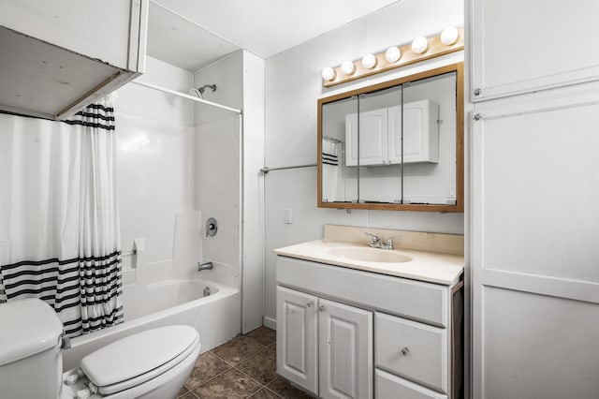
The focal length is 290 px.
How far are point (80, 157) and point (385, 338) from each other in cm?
194

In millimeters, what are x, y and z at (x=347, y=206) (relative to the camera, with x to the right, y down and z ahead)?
(321, 47, 1949)

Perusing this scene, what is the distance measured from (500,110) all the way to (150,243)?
257 centimetres

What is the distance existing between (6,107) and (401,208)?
194 centimetres

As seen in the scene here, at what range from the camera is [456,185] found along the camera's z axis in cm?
153

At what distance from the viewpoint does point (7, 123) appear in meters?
1.54

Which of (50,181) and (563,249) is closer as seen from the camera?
(563,249)

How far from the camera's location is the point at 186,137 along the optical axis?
276cm

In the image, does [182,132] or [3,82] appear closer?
[3,82]

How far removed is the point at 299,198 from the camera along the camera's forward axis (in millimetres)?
2318

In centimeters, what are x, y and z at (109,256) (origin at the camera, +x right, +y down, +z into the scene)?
(-118, 35, 181)

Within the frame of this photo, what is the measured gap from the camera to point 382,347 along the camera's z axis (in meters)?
1.31

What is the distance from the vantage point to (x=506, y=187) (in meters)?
1.17

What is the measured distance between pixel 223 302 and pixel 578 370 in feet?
6.51

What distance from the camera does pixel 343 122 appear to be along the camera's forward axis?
1983 mm

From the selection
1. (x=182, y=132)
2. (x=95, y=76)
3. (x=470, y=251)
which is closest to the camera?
(x=95, y=76)

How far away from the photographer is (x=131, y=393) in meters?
1.12

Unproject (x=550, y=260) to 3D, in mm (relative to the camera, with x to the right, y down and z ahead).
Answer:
(929, 227, 1082)

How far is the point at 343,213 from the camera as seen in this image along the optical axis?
2068mm

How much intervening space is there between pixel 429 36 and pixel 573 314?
1533 mm

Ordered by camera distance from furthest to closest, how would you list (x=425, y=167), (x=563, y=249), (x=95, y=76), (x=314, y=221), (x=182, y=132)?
1. (x=182, y=132)
2. (x=314, y=221)
3. (x=425, y=167)
4. (x=563, y=249)
5. (x=95, y=76)

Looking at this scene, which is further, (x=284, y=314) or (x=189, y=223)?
(x=189, y=223)

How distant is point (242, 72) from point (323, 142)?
96cm
